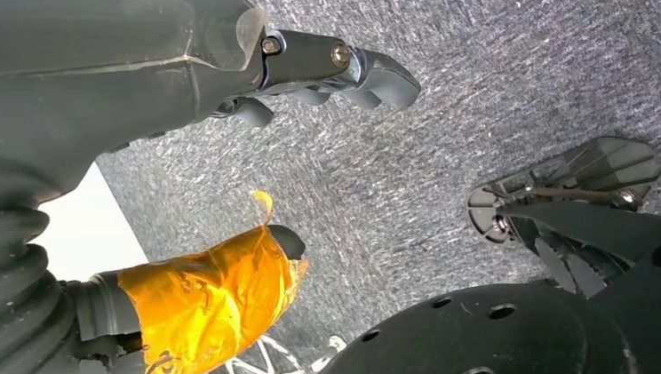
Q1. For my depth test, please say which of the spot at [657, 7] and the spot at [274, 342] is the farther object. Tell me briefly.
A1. I think the spot at [274, 342].

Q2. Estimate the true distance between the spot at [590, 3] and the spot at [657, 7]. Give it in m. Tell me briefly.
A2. The distance is about 0.073 metres.

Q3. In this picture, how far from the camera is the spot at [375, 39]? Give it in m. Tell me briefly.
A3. The depth is 0.725 metres.

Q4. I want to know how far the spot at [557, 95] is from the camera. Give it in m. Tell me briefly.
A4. Maybe 0.592 metres.

